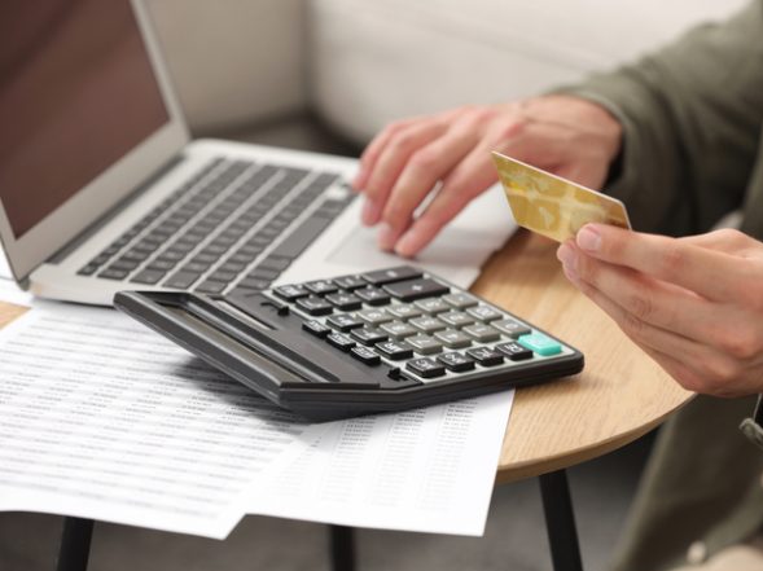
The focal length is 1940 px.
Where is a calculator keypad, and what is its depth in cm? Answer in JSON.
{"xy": [412, 324], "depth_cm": 104.0}
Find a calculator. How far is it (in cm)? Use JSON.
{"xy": [359, 343], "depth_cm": 101.2}
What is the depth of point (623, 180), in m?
1.29
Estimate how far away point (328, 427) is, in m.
0.98
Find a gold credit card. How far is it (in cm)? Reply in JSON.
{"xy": [555, 201], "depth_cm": 97.3}
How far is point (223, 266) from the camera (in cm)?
115.0
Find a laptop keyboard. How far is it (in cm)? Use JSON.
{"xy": [226, 228], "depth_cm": 120.6}
